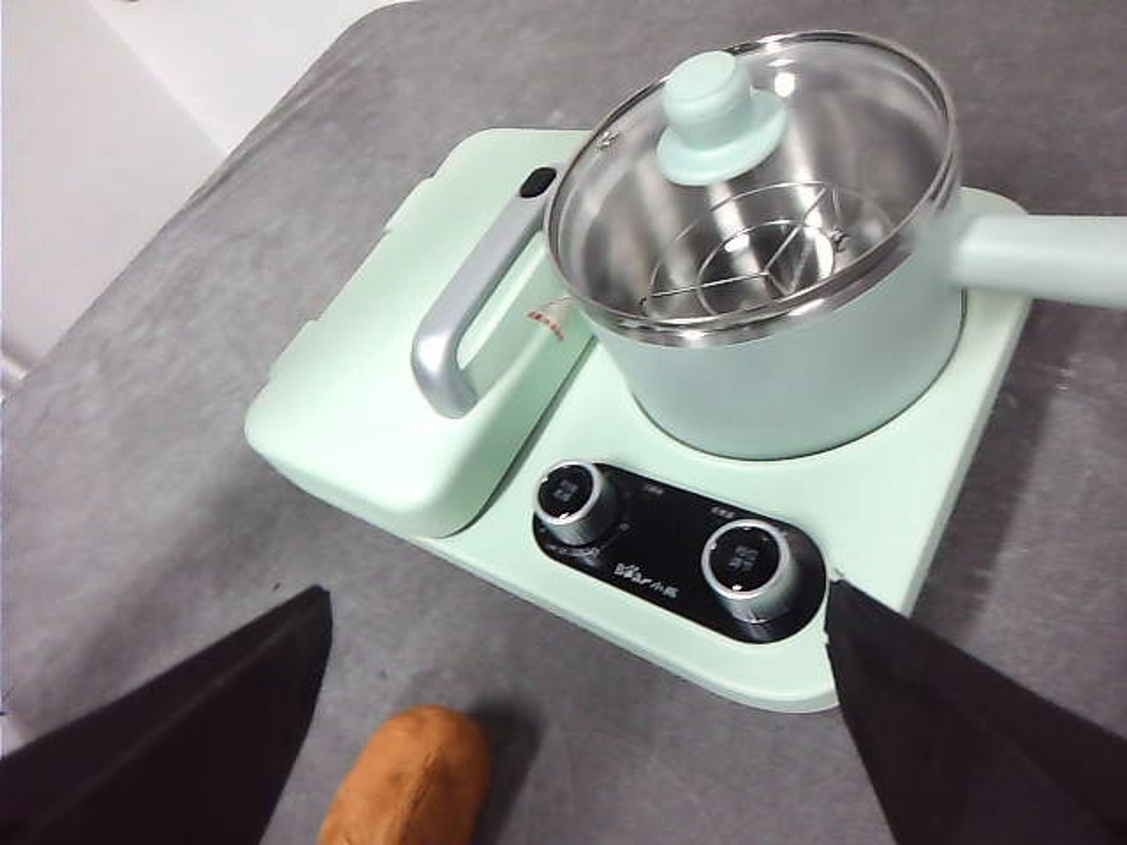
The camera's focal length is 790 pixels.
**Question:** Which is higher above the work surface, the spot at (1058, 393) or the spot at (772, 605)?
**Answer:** the spot at (772, 605)

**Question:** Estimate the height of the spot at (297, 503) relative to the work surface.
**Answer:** 0.0cm

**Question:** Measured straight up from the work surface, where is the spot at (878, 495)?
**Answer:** 5.6cm

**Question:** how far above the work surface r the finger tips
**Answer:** 23.5cm

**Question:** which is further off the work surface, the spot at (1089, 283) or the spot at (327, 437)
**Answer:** the spot at (1089, 283)

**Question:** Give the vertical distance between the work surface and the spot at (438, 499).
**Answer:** 8.2cm

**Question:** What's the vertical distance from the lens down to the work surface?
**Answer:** 34.2cm

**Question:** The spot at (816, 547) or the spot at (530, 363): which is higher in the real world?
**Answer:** the spot at (530, 363)

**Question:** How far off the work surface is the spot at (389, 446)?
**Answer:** 9.0cm

